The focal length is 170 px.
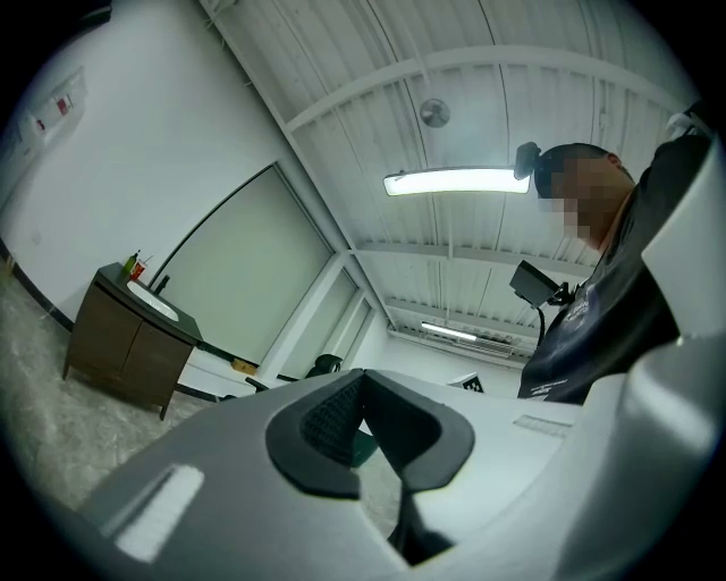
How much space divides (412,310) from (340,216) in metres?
2.462

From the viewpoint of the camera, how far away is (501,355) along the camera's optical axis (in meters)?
3.217

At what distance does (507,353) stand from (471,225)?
3.506 metres

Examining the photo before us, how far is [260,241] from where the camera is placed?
1.729 m

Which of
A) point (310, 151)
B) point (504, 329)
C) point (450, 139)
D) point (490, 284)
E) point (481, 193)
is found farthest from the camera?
point (504, 329)

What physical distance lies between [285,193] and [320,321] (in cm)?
197.5

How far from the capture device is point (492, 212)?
1380mm

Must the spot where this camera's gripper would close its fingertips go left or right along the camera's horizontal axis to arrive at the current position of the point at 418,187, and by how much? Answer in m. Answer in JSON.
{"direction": "right", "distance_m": 0.475}

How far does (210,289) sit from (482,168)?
2.492 m

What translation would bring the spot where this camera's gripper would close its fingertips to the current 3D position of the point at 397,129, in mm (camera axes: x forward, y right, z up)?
(1056, 324, 1419)

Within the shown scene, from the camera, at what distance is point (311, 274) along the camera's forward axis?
96.12 inches

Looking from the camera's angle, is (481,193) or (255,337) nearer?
(481,193)

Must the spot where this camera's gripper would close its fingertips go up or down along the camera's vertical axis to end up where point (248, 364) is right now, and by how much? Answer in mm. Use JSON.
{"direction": "down", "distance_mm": 875}

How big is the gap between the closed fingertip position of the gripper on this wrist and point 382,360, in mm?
5038

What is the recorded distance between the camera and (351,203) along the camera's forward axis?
215.3 centimetres

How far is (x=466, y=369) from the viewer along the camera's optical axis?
3.678m

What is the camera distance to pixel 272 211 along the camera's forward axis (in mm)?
1775

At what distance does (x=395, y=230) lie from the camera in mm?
2231

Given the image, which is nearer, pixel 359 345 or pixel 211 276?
pixel 211 276

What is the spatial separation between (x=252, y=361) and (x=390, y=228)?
247.4cm

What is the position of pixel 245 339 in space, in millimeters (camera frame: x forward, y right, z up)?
(1730, -1313, -614)

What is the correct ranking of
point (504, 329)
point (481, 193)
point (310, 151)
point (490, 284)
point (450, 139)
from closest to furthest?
point (450, 139) → point (481, 193) → point (310, 151) → point (490, 284) → point (504, 329)

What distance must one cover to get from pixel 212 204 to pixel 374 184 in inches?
64.47

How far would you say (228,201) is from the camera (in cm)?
134.6

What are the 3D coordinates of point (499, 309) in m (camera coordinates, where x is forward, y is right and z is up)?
(2.465, 2.413, -0.386)

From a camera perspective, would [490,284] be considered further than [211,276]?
Yes

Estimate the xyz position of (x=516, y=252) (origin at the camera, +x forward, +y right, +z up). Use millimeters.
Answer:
(1553, 1812, 397)
